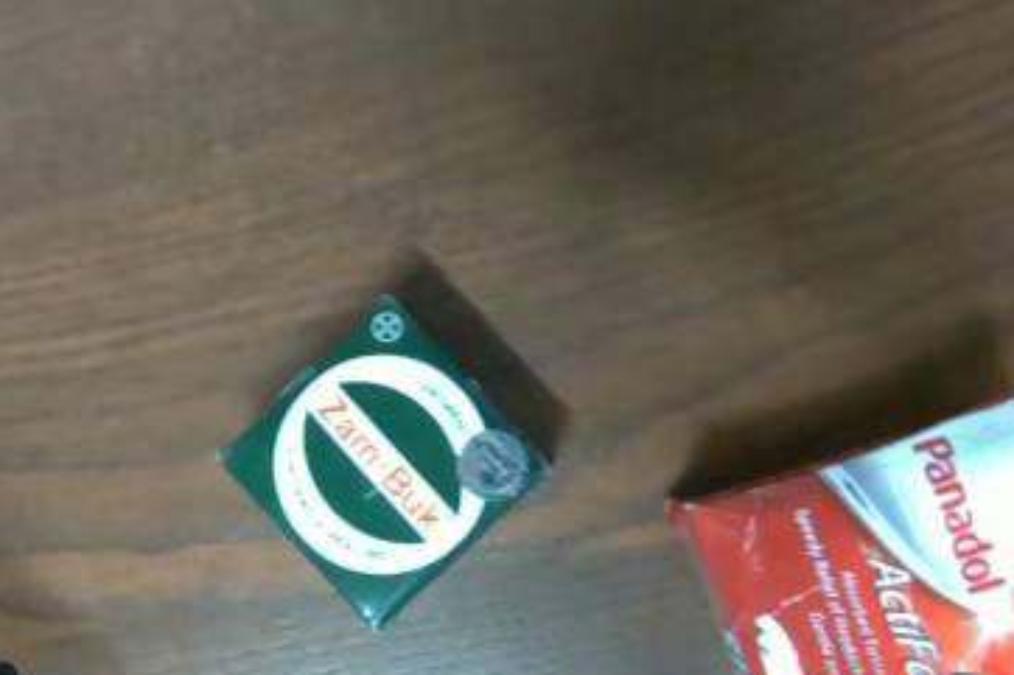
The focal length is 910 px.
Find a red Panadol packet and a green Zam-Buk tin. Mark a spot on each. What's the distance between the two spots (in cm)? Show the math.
Red Panadol packet: pixel (892, 558), depth ~ 21.0 cm
Green Zam-Buk tin: pixel (382, 460), depth ~ 23.3 cm
Offset in the image plane ~ 12.2 cm
Depth offset = 23.3 - 21.0 = 2.3 cm
Straight-line distance = sqrt(offset in the image plane**2 + depth offset**2) = sqrt(12.2**2 + 2.3**2) = 12.4 cm
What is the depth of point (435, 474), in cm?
23.2
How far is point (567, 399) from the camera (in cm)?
25.5
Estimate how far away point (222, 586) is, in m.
0.266
